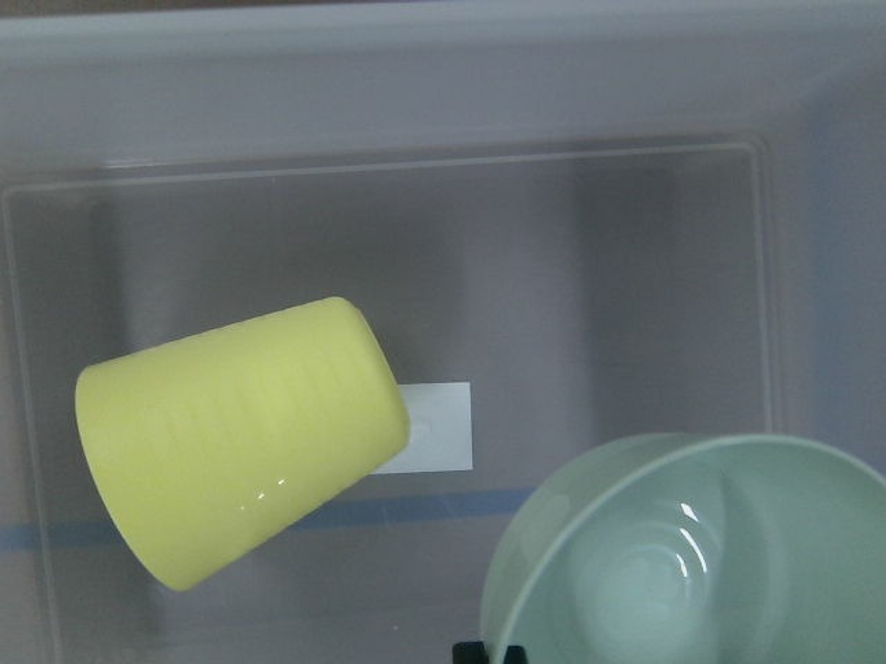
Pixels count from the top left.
The yellow cup less wide than 3 centimetres? Yes or no? -> no
Distance from the yellow cup at (223, 432) to the white label at (440, 446)? -> approx. 10.0 centimetres
